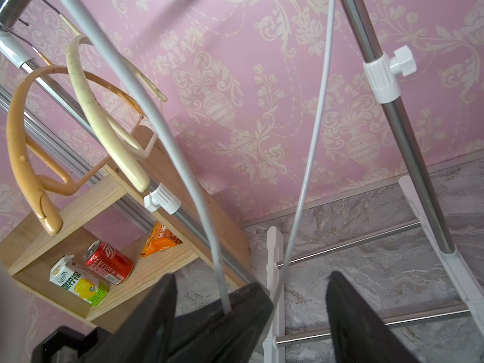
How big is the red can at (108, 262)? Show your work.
Real size ≈ 12.0 cm
Opposite edges: (88, 248), (127, 276)
Size in pixels = √((127 - 88)² + (276 - 248)²) = 48 px
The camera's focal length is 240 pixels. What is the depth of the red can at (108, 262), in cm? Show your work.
Distance = focal length × real size / size in pixels = 240 × 12.0 / 48 = 60.0 cm
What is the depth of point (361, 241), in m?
0.572
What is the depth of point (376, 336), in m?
0.064
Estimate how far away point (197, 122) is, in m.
0.688
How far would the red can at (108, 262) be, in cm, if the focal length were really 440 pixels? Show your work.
Distance = focal length × real size / size in pixels = 440 × 12.0 / 48 = 110.0 cm
